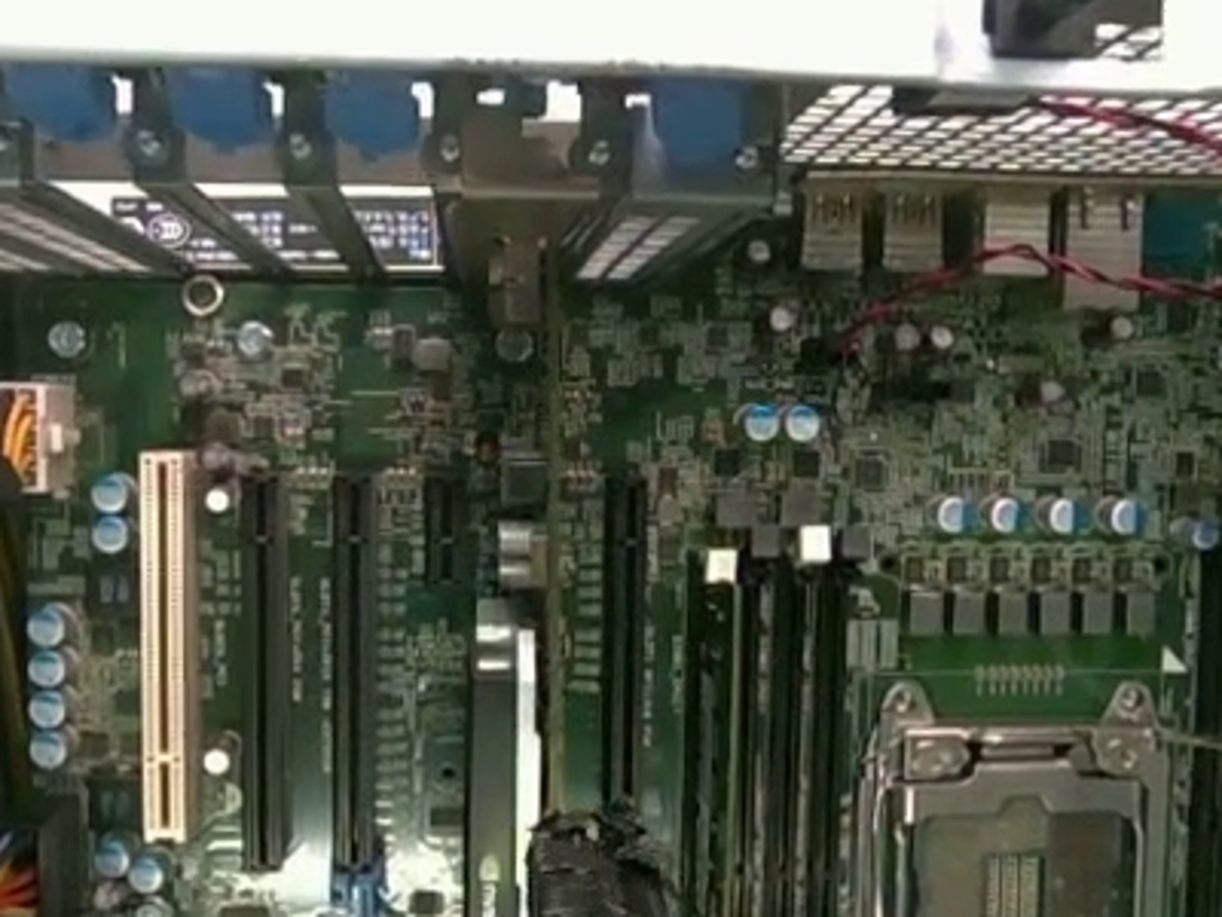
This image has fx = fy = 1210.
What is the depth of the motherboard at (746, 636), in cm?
28.2
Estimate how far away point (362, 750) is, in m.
0.28
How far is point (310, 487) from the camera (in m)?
0.27
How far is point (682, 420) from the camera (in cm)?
27.7
